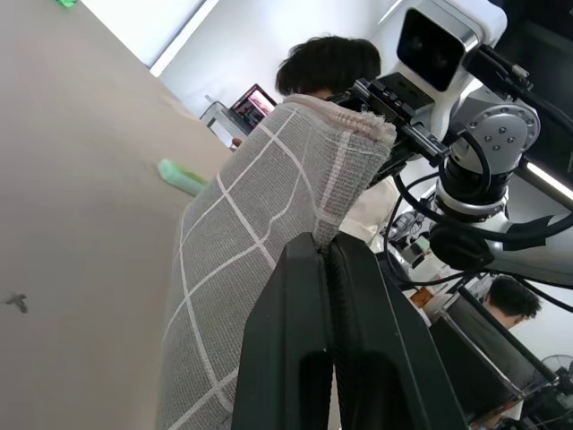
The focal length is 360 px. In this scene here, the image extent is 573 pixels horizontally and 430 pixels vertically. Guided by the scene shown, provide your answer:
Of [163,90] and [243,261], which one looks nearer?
[243,261]

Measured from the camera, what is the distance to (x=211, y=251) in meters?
0.14

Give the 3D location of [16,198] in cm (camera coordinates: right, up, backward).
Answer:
(-13.6, 1.0, -17.5)

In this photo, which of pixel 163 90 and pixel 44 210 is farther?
pixel 163 90

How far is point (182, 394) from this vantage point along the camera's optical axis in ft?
0.36

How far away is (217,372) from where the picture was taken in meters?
0.11

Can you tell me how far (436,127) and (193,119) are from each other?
2.213 feet

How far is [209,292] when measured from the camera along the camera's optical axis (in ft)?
0.42

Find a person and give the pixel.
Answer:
(331, 67)

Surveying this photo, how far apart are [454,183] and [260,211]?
23.2cm

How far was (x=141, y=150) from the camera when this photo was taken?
0.35 m

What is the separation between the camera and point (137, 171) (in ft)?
1.00

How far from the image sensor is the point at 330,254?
0.08m

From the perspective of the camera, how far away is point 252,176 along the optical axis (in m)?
0.15

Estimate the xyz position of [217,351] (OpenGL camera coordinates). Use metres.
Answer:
(-0.022, -0.041, -0.109)

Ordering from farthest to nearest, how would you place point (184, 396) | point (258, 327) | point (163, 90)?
point (163, 90) > point (184, 396) > point (258, 327)

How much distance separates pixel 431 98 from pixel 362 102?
39 mm

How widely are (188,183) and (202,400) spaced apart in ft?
0.89
